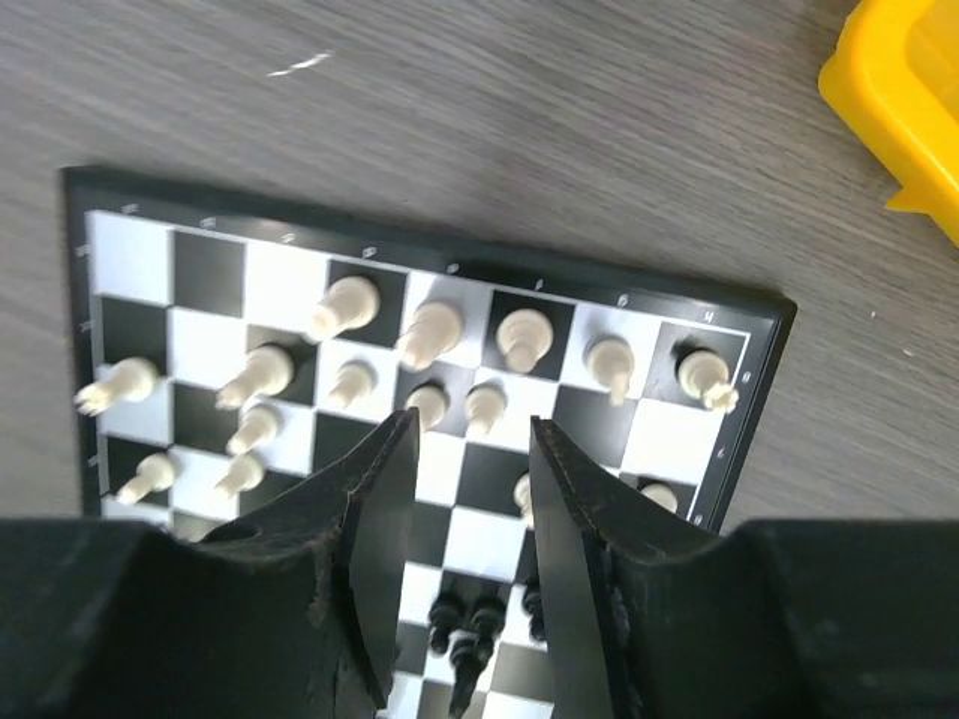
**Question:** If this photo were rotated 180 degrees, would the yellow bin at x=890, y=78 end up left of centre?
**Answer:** yes

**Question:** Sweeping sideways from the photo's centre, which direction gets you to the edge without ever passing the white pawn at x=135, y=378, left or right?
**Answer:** right

